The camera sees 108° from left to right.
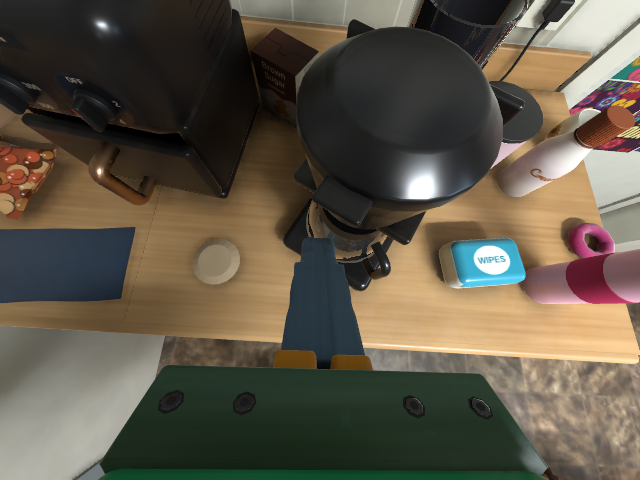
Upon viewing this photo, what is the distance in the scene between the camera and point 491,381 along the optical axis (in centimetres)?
124.5

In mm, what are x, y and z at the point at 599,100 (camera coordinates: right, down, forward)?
(766, -382, 643)

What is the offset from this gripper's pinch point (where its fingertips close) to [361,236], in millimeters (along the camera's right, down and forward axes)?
(54, -10, 130)

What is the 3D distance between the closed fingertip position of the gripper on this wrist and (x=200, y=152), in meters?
0.286

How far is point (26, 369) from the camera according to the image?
1.956ft

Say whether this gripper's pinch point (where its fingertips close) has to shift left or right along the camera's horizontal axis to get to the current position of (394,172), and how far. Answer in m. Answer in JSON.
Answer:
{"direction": "right", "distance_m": 0.046}

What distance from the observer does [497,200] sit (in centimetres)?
51.1

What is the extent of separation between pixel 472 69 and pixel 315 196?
0.133 meters

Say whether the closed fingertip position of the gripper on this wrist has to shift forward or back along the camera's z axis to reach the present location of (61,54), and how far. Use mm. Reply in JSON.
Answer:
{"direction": "forward", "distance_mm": 41}

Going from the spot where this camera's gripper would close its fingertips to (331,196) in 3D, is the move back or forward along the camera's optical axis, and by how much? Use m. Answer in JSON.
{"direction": "back", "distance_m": 0.018}

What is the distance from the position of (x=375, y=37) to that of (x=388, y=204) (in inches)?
4.47

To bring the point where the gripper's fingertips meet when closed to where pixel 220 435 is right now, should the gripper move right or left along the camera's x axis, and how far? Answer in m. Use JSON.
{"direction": "left", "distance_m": 0.017}

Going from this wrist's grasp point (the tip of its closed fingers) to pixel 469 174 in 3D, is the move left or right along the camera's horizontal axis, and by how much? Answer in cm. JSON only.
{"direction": "right", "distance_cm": 9.6}

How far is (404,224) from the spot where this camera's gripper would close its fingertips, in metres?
0.129

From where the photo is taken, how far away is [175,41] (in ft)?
0.833

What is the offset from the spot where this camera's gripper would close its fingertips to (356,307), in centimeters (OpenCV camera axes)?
(6.9, 11.9, 26.5)

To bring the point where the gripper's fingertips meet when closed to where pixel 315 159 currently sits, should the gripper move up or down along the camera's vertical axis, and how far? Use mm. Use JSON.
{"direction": "up", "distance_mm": 59}

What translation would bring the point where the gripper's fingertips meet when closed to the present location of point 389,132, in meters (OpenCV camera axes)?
(0.042, -0.069, -0.032)

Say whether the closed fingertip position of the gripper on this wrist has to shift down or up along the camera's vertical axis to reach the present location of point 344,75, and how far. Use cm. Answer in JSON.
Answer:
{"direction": "up", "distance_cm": 10.9}

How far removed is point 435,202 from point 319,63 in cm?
12.6
